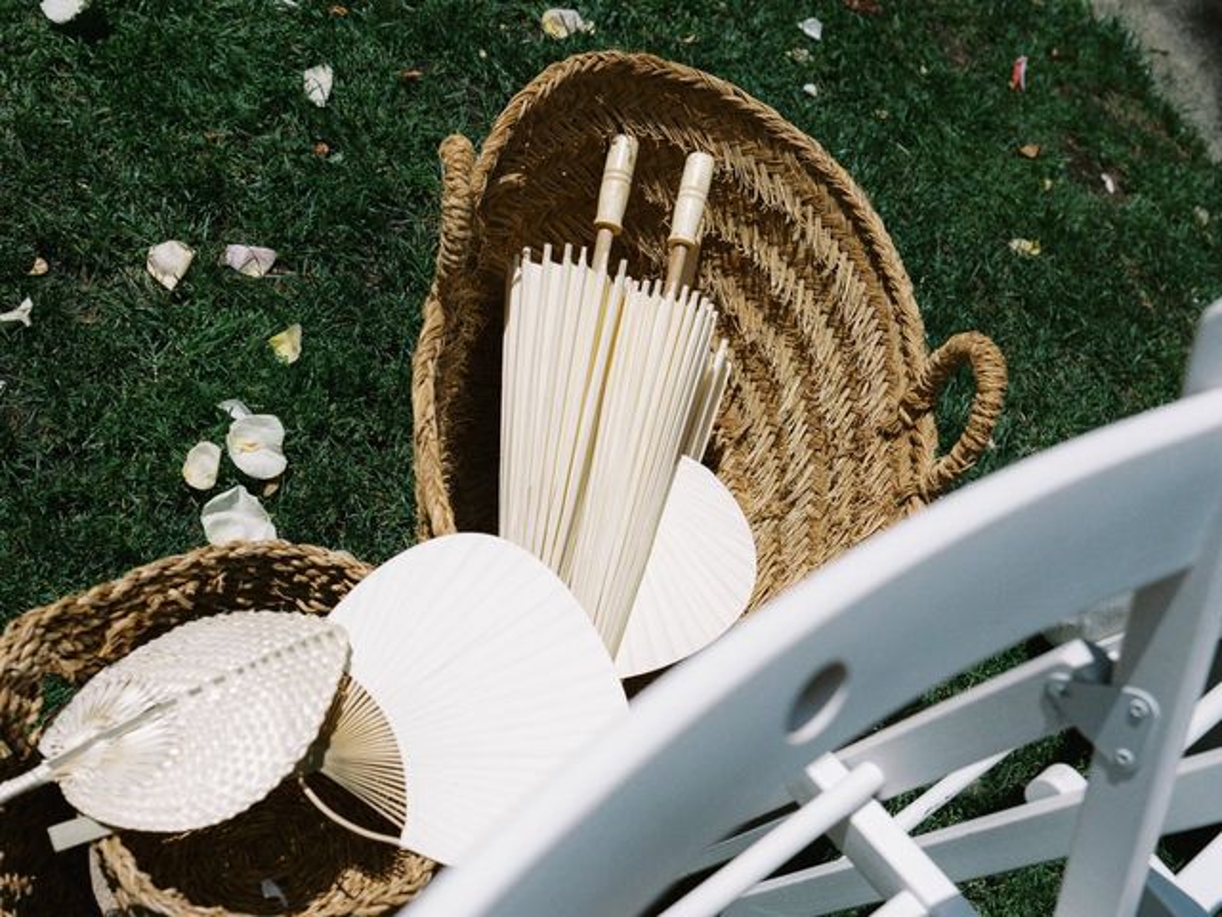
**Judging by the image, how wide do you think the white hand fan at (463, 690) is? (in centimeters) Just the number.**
23

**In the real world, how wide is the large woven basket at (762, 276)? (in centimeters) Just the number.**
43

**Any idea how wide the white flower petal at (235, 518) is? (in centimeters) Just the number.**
6

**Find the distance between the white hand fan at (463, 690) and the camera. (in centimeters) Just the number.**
142

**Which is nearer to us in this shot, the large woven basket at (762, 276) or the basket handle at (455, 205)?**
basket handle

